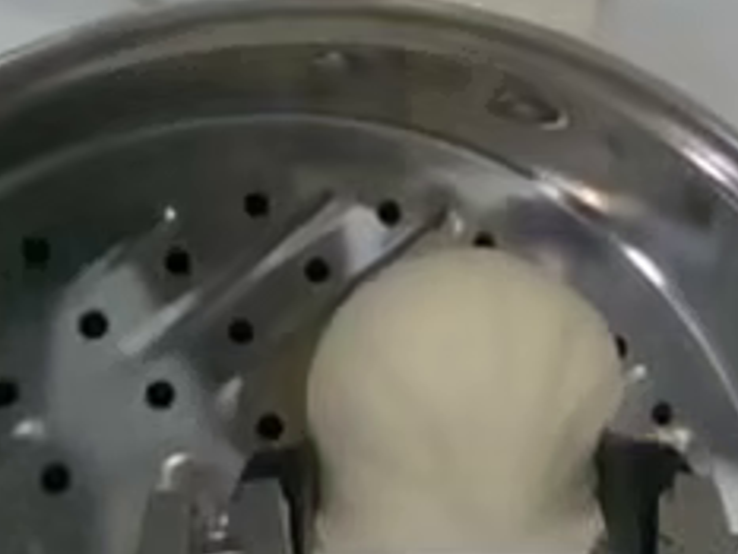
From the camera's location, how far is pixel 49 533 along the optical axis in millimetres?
247

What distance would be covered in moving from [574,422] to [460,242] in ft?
0.212

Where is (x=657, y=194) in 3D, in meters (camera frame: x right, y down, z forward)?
(0.068, -0.019, 0.242)

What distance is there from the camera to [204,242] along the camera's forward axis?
0.264 m

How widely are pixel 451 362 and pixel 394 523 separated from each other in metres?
0.037

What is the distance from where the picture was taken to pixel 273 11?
19.9 cm

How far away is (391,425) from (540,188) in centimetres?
7.5

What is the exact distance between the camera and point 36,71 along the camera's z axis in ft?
0.612

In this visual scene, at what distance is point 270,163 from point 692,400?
12.8cm

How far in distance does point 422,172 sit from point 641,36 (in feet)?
0.767

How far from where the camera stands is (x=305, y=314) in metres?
0.269

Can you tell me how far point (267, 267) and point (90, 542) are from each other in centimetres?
7.8

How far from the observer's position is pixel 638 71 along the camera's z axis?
0.716 feet

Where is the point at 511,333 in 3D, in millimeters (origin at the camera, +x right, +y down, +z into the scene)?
(32, 12, 232)

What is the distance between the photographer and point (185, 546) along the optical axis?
16.9 cm

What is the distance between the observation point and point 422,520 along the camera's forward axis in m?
0.229

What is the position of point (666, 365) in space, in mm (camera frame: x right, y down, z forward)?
(79, 23, 275)

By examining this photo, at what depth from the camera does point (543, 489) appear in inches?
9.05
